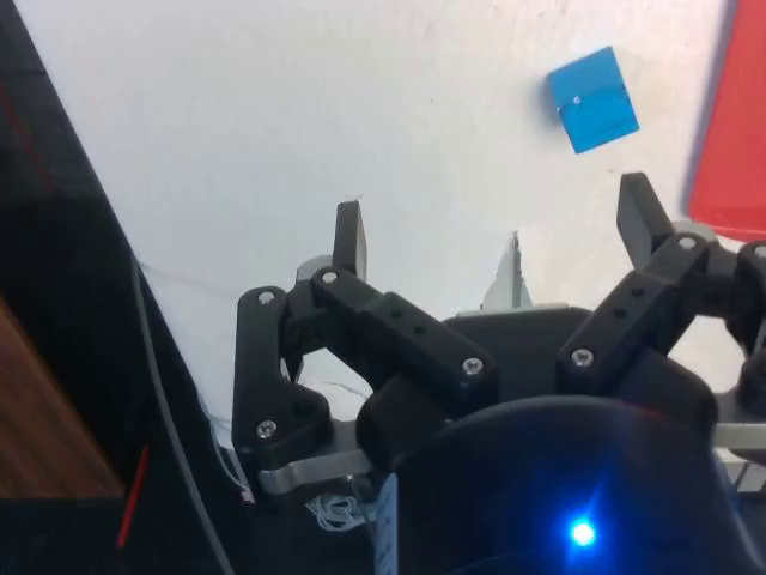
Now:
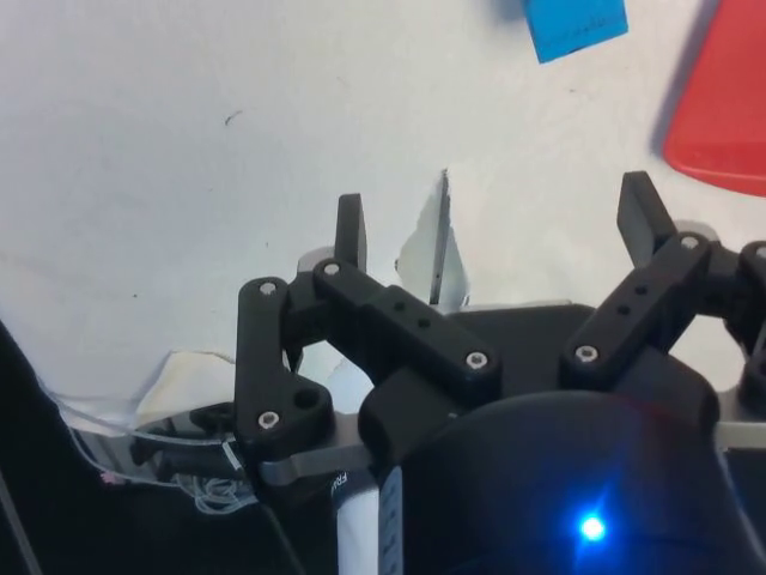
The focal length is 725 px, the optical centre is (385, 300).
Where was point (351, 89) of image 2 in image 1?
[441, 175]
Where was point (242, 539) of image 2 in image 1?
[356, 554]
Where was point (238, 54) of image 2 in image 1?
[362, 155]
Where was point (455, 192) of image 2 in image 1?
[524, 249]
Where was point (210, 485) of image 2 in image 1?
[330, 505]
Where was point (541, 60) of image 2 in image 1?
[577, 151]
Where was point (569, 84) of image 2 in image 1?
[606, 165]
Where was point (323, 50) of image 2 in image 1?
[421, 150]
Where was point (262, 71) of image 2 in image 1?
[378, 166]
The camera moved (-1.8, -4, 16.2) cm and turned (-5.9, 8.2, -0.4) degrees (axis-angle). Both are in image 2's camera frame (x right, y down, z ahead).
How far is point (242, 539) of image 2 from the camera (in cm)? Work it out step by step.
Same point in image 1: (356, 554)
Lens distortion: small
With the camera's turn undone = (356, 554) rotated by (5.9, -8.2, 0.4) degrees = (252, 475)
Disparity in y = 475 - 539 = -64 px
Pixels from centre = 475 - 300 = 175 px
Depth = (focal length * move down - pixels from centre * move ahead) / disparity = (725 * (-4) - 175 * 16.2) / (-64) = (-2900 - 2835) / (-64) = -5735 / (-64) = 89.6 cm
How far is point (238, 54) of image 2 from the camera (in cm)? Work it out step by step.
Same point in image 1: (362, 155)
Lens distortion: small
With the camera's turn undone = (362, 155) rotated by (5.9, -8.2, 0.4) degrees = (256, 72)
Disparity in x = 256 - 238 = 18 px
Pixels from centre = 256 - 385 = -129 px
Depth = (focal length * move right - pixels from centre * move ahead) / disparity = (725 * (-1.8) - (-129) * 16.2) / 18 = (-1305 - (-2089.8)) / 18 = 784.8 / 18 = 43.6 cm
